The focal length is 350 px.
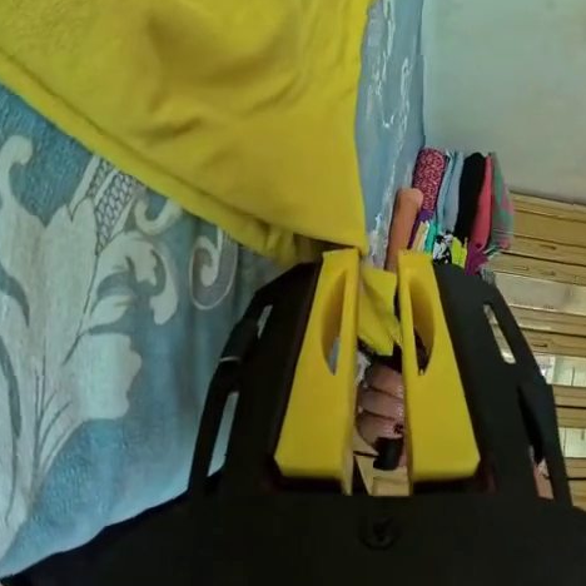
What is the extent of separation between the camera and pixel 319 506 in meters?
0.054

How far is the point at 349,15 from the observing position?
276 mm

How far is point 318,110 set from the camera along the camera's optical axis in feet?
0.825

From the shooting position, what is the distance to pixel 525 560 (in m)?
0.038

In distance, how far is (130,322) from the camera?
0.479 feet

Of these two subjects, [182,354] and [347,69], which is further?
[347,69]

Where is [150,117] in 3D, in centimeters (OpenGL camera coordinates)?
(-5.1, 5.7, -10.7)

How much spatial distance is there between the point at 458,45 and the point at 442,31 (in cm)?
9.2

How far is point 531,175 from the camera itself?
1.650 meters

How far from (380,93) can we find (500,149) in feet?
4.514

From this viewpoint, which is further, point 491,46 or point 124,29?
point 491,46

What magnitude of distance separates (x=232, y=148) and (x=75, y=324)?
0.100 metres

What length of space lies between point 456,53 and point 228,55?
1.367 metres

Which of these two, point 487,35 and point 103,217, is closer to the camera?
point 103,217

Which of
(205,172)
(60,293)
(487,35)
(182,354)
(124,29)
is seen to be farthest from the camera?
(487,35)

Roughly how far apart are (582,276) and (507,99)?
1.254 meters

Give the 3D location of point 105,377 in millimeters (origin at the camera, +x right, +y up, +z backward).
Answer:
(-76, -34, -132)

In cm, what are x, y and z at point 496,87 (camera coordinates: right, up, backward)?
(80.4, 85.6, -112.2)

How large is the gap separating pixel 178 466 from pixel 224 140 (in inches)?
6.39

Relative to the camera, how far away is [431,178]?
4.746 feet

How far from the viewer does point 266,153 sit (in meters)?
0.184

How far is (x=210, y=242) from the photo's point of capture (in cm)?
20.0

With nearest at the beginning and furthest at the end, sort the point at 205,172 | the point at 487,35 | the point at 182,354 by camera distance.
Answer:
the point at 205,172, the point at 182,354, the point at 487,35
